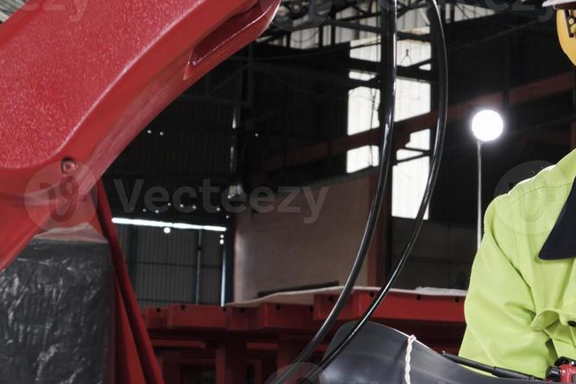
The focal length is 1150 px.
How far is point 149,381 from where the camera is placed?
18.4 feet

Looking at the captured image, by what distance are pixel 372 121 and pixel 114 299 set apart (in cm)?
1475

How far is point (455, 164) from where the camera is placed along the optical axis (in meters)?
19.9

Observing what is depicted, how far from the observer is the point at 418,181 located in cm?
1960

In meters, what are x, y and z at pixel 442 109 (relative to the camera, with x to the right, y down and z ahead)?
(0.19, -0.10, 1.44)

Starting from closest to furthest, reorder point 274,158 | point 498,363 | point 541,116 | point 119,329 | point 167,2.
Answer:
point 167,2, point 498,363, point 119,329, point 541,116, point 274,158

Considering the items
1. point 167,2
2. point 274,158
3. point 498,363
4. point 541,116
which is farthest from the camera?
point 274,158

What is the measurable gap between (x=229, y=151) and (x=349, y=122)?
2.55 metres

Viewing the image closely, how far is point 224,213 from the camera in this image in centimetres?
2272

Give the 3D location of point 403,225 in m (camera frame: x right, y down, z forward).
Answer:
(1.92, 0.56, 18.99)

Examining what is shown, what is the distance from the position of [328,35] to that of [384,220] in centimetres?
467

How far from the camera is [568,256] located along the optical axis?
1.83 meters

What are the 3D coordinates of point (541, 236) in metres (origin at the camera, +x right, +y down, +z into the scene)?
(0.43, 0.08, 1.93)

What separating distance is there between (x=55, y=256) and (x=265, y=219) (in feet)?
52.8

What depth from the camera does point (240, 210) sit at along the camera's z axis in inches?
880

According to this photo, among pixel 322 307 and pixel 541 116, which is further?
pixel 541 116

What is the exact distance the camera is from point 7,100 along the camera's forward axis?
120 cm

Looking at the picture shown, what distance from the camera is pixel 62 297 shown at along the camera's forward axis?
18.2 feet

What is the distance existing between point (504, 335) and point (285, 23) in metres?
13.3

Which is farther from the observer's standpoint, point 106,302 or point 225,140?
point 225,140

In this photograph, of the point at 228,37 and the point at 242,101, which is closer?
the point at 228,37

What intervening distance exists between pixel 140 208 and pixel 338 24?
8.40m

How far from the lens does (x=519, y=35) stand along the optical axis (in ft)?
59.7
